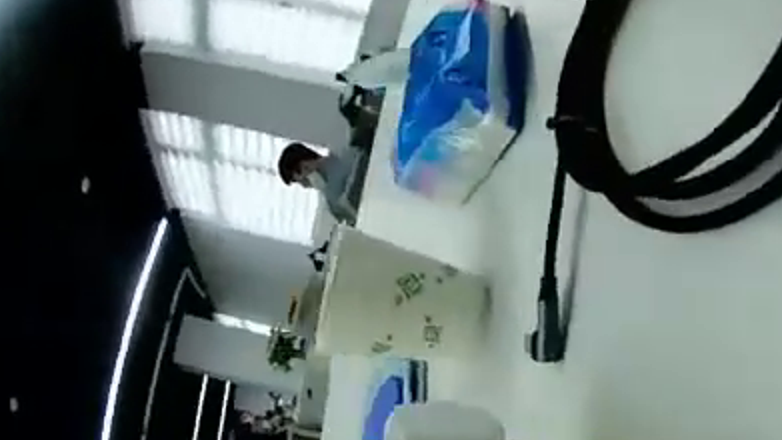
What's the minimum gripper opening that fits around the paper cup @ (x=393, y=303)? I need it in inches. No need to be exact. About 2 in
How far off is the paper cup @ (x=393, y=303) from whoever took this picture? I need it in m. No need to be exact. About 0.21 m
